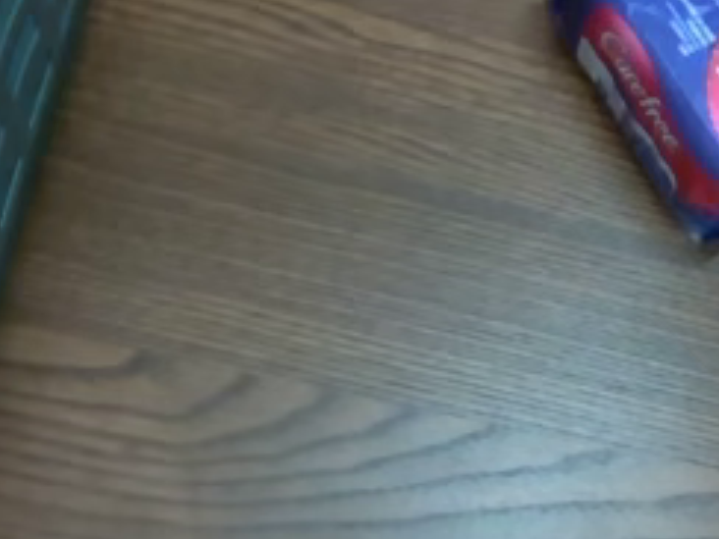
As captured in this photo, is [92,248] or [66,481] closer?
[66,481]

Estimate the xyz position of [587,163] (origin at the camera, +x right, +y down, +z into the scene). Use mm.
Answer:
(96, -45, 397)

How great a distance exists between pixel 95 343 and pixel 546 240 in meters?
0.176

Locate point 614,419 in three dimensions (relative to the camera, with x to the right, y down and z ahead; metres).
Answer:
(0.100, 0.059, 0.362)

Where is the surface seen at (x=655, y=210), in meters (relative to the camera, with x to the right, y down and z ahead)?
(0.124, -0.025, 0.389)

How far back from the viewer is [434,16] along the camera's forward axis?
41.9 centimetres

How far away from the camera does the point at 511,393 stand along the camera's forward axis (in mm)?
366

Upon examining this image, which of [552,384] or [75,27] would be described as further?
[75,27]

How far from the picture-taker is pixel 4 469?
361mm

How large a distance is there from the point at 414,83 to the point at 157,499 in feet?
0.632

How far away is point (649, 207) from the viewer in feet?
1.279

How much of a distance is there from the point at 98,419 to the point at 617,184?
0.726ft

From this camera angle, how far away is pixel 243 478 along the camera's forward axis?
1.174 ft

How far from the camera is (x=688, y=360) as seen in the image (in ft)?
1.209

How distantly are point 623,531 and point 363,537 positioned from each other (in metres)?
0.098

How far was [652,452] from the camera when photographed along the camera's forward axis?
35.7cm

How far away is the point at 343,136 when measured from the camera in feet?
1.316

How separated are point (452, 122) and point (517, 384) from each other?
0.371 feet

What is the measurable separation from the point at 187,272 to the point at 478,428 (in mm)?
125

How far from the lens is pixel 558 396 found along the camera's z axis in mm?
365
